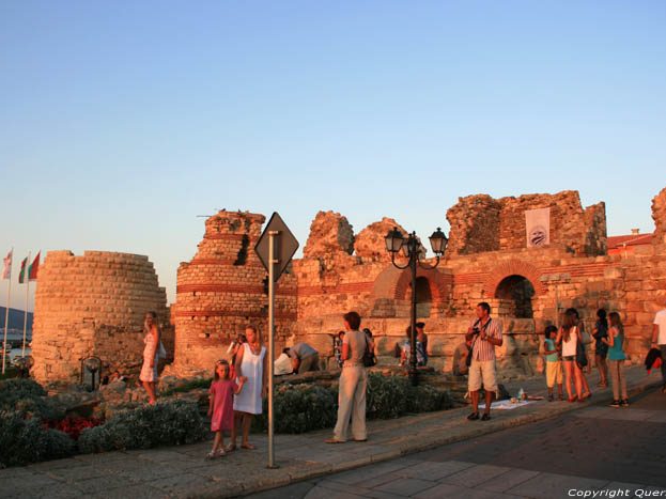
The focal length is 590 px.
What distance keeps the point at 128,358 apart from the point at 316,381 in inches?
603

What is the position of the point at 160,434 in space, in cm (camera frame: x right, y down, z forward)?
(-204, 219, 700)

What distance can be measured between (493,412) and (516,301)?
13.3 meters

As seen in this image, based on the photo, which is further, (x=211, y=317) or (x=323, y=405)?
(x=211, y=317)

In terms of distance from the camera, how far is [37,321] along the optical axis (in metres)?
23.6

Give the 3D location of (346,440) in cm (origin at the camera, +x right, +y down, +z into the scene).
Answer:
(16, 225, 700)

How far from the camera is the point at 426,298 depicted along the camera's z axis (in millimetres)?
21214

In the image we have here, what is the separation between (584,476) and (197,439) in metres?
4.45

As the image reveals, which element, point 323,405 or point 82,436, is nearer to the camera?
point 82,436

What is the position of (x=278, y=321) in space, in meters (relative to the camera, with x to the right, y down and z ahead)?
(-2.42, 3.17, 26.28)

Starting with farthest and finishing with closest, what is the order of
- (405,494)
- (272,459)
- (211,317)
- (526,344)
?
(211,317) > (526,344) > (272,459) > (405,494)

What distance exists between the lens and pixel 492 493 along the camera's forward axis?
4722mm

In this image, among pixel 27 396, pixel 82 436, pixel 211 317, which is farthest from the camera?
pixel 211 317

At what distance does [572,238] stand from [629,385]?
10.1 m

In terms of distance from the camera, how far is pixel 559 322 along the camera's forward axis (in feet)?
47.8

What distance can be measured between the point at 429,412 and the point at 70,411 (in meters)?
5.50

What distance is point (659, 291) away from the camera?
1447 centimetres

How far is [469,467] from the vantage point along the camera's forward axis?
220 inches

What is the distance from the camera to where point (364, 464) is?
19.3ft

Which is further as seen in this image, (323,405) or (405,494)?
(323,405)

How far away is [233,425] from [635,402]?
6.37 meters

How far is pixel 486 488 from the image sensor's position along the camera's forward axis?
4843mm

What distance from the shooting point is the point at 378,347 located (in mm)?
14401
